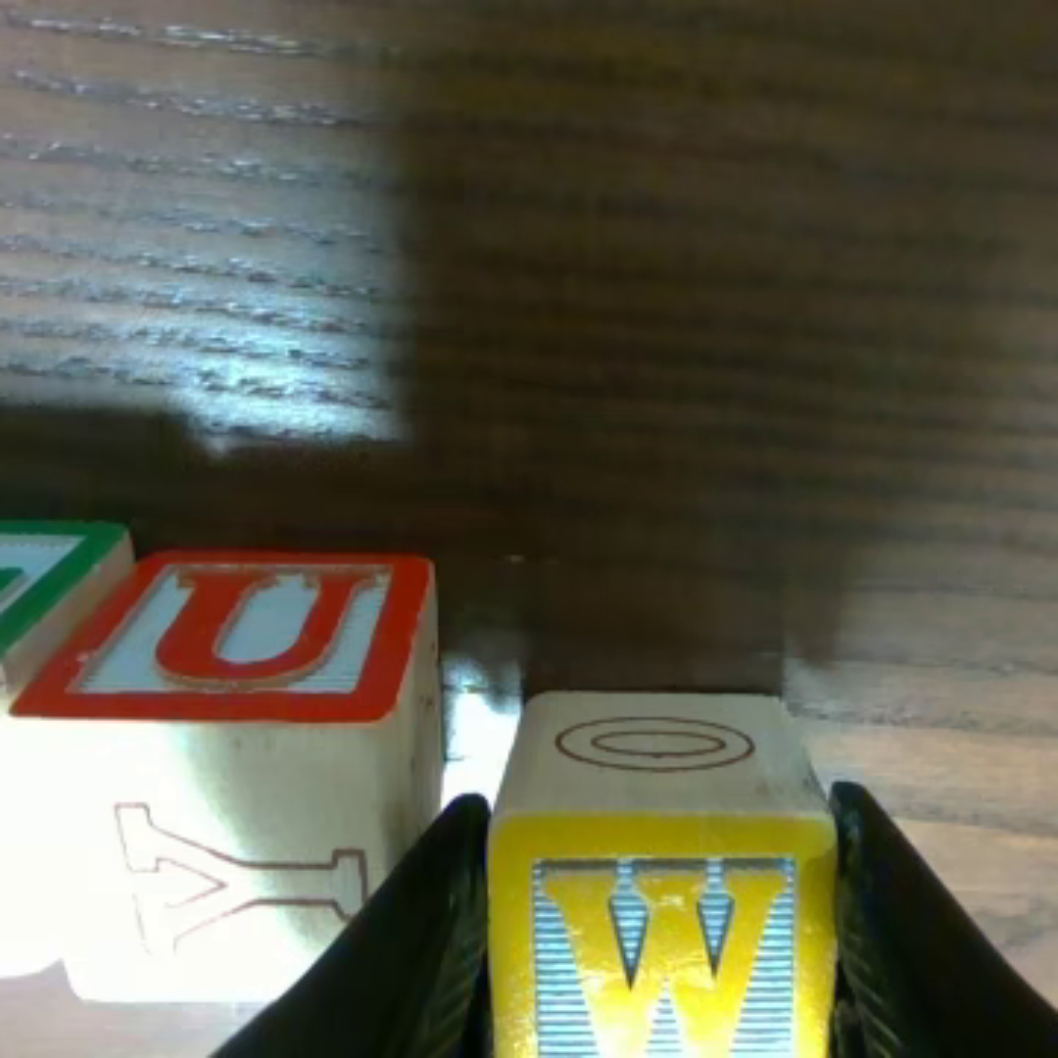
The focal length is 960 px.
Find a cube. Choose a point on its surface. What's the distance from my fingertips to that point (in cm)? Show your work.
Where the fingertips would meet: at (641, 874), depth: about 9.5 cm
Cube: at (662, 833), depth: about 8.1 cm
Ahead = object depth - fingertip depth = 8.1 - 9.5 = -1.4 cm
Right of the fingertips: about 0.2 cm
Down from the fingertips: about -0.9 cm
Distance = sqrt(ahead^2 + right^2 + down^2) = sqrt((-1.4)^2 + 0.2^2 + (-0.9)^2) = 1.7 cm
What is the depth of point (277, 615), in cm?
8.6
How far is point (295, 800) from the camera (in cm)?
7.5
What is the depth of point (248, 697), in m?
0.075
